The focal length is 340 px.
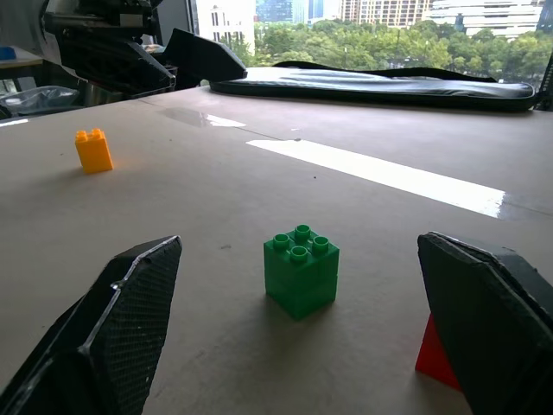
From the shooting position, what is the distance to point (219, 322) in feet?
0.639

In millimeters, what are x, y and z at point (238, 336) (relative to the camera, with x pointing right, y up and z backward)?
(-17, -70, -185)

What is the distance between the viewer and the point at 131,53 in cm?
20.2

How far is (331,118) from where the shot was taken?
0.536 meters

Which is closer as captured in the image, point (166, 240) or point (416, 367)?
point (166, 240)

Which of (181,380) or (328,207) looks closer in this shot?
(181,380)

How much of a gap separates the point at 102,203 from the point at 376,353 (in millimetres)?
274

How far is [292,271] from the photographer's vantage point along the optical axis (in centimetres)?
18.1

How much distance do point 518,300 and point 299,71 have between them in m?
0.756

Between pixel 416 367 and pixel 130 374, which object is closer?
pixel 130 374

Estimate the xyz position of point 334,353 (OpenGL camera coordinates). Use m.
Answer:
(0.033, -0.074, -0.172)

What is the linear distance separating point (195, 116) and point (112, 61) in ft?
1.298

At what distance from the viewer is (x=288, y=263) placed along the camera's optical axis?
18.4 centimetres

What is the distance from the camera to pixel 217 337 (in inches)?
7.27

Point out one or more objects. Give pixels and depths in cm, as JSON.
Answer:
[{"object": "green cube", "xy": [301, 271], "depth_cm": 18.0}]

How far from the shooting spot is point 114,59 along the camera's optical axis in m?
0.208

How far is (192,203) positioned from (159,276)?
23.7 cm

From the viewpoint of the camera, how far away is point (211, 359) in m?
0.173
